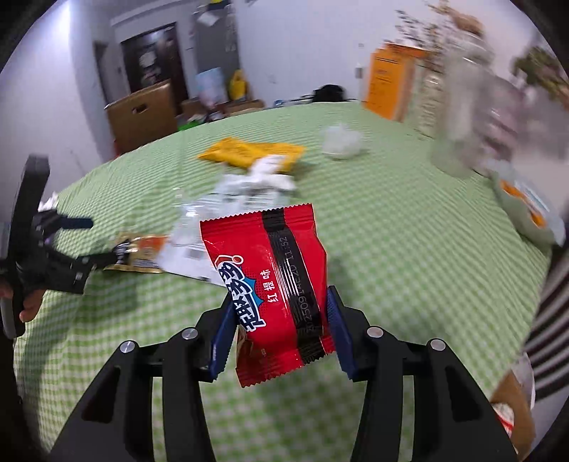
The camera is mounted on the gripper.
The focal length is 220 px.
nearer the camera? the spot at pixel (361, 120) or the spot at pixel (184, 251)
The spot at pixel (184, 251)

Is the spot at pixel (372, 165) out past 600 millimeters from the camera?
Nope

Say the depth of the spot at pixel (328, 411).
Approx. 117 millimeters

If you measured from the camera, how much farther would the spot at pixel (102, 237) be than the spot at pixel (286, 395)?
Approx. 128 millimeters

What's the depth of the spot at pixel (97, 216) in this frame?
Approx. 296 millimeters

